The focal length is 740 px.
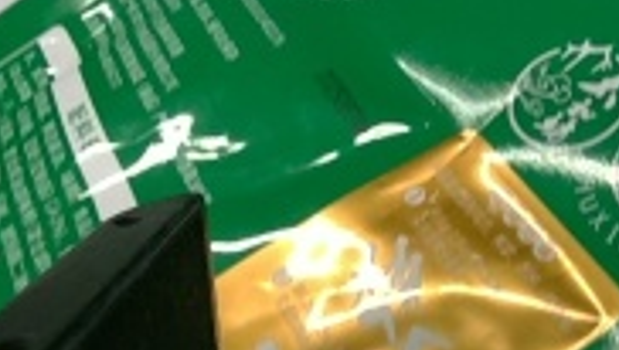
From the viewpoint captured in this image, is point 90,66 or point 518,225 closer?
point 518,225

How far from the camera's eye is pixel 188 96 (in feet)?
0.51

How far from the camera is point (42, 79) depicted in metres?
0.18

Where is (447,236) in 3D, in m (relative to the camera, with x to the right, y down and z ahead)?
(0.022, 0.010, 0.117)

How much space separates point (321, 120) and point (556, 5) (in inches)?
1.93

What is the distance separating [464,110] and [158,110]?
0.06 metres

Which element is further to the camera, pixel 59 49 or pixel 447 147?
pixel 59 49

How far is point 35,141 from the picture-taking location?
165 mm

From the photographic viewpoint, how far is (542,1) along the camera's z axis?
13.5cm

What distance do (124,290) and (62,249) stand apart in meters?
0.06

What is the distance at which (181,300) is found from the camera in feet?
0.29

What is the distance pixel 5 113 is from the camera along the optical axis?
0.17m

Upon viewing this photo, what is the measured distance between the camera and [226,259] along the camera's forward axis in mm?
128

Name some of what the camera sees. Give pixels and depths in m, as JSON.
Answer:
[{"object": "pouch", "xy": [382, 107], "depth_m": 0.136}]

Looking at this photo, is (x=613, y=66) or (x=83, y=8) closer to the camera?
(x=613, y=66)

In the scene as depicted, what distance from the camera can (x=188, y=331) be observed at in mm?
89

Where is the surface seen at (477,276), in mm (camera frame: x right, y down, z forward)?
(26, 16, 112)

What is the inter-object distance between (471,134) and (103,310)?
72 mm
